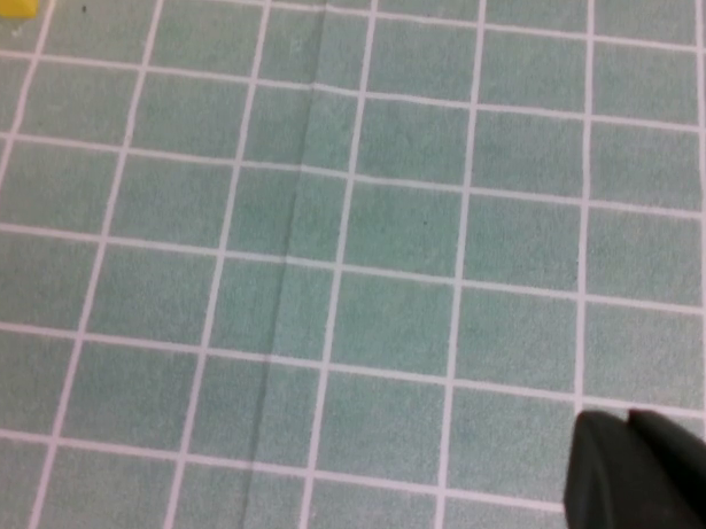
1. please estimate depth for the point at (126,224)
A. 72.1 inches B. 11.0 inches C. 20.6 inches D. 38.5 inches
B. 11.0 inches
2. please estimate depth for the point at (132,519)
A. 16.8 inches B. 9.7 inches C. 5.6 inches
B. 9.7 inches
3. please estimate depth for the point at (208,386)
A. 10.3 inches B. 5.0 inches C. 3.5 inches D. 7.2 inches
A. 10.3 inches
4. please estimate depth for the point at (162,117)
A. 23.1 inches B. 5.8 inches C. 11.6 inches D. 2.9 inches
C. 11.6 inches
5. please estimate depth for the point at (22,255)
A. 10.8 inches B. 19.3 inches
A. 10.8 inches
